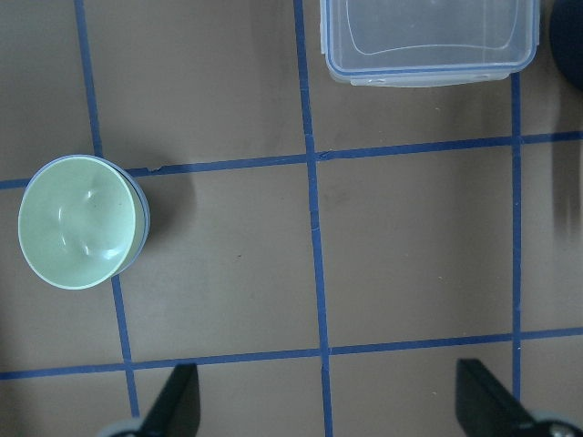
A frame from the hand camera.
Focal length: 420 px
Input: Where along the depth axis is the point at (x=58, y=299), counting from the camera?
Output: 51.4 cm
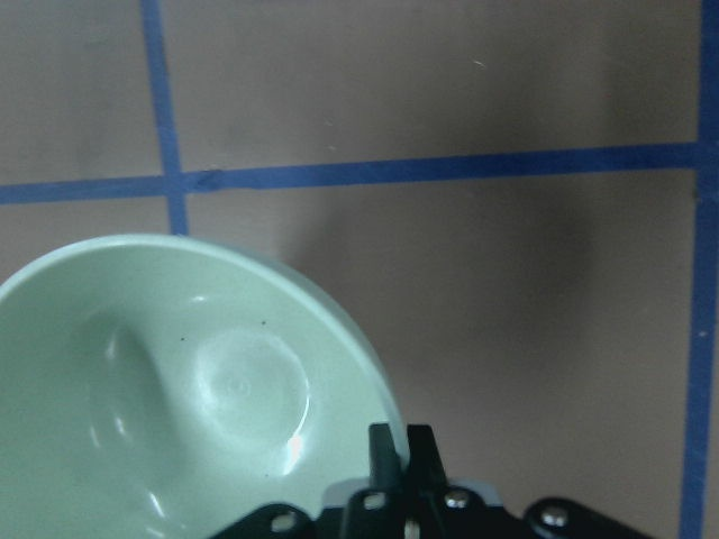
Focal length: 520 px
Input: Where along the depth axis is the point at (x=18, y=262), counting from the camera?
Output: 28.0 cm
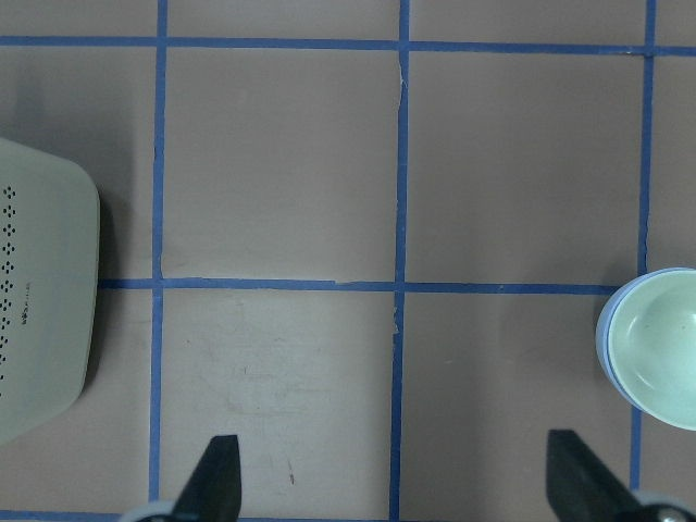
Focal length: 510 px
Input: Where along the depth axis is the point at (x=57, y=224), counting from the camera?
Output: 41.6 cm
